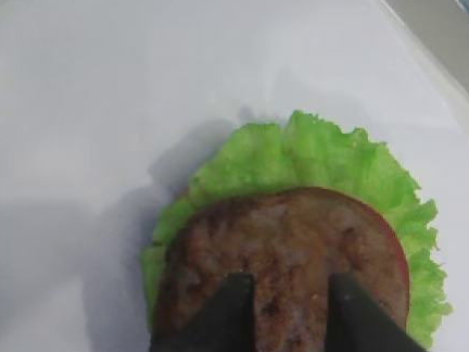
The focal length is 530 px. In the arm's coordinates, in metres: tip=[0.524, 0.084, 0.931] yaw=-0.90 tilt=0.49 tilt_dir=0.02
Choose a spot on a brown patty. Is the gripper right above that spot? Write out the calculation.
Brown patty: at (288, 287)
Going straight down, the gripper lands at: (224, 271)
Error right in the picture ~ 0.011 m
Error up in the picture ~ -0.001 m
Picture right, in the arm's axes = (cos(yaw), sin(yaw)) = (cos(-0.90), sin(-0.90)) = (0.622, -0.783)
Picture up, in the arm's axes = (-sin(yaw), cos(yaw)) = (0.783, 0.622)
Move = error right * picture right + error up * picture up = 0.011 * (0.622, -0.783) + (-0.001) * (0.783, 0.622) = (0.006, -0.009) m
Goal = tip + move = (0.524, 0.084) + (0.006, -0.009) = (0.530, 0.075) m
Distance to move = sqrt(0.006**2 + (-0.009)**2) = 0.011 m
Lined up (within 0.02 m)? 0.011 < 0.02, so yes
